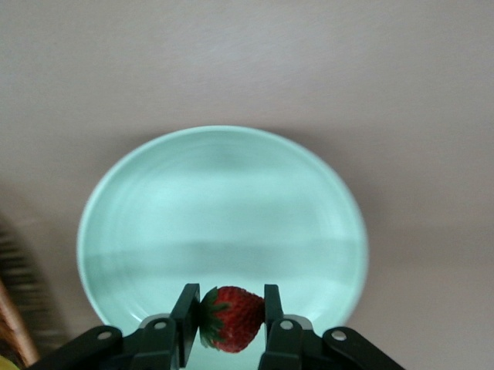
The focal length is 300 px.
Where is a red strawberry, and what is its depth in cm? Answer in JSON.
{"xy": [235, 320], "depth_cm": 13.7}
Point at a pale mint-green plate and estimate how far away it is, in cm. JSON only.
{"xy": [223, 201], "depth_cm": 21.6}
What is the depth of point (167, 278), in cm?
23.1
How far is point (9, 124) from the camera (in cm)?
20.1
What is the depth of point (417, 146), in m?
0.21
